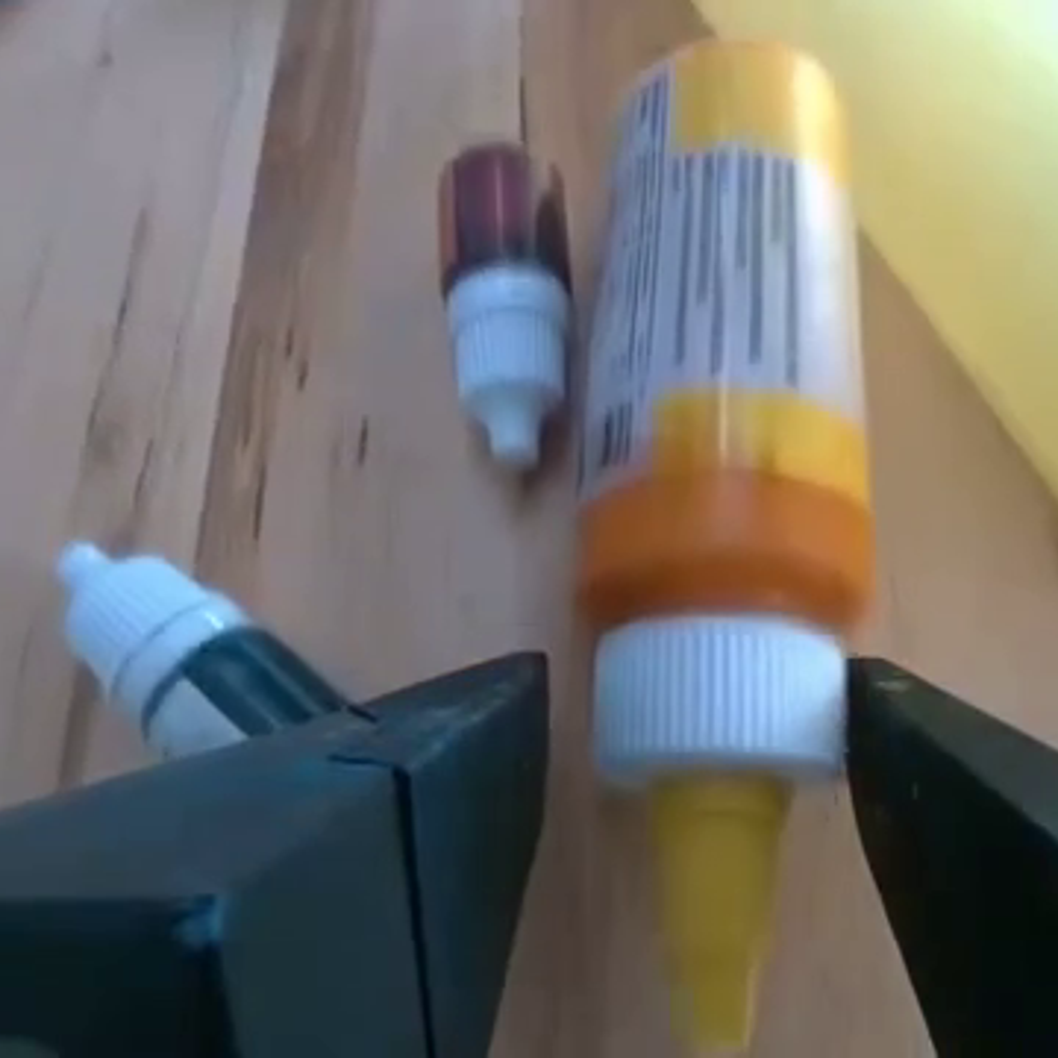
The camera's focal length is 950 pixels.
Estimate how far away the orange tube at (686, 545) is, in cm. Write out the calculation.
Actual size ≈ 3.1 cm
Edges: (580, 545), (871, 545)
Size in the image = 871 − 580 = 291 px
Depth = focal length × actual size / size in the image = 950 × 3.1 / 291 = 10.1 cm
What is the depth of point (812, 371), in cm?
10.2
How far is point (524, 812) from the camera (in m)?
0.091
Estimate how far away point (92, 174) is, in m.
0.158
